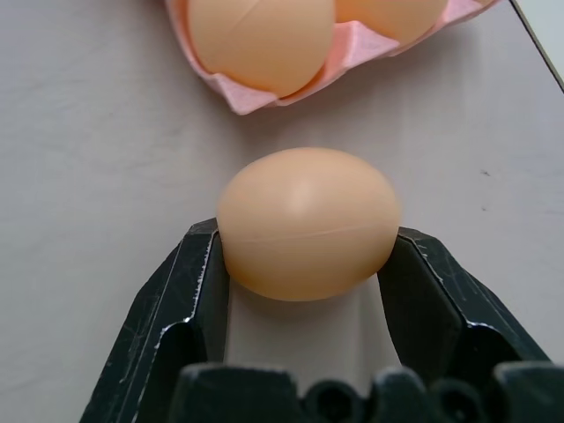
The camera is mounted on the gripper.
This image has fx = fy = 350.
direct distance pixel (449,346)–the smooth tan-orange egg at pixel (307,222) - 3.5 cm.
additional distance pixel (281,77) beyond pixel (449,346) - 2.8 cm.
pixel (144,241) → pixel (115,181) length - 2.0 cm.
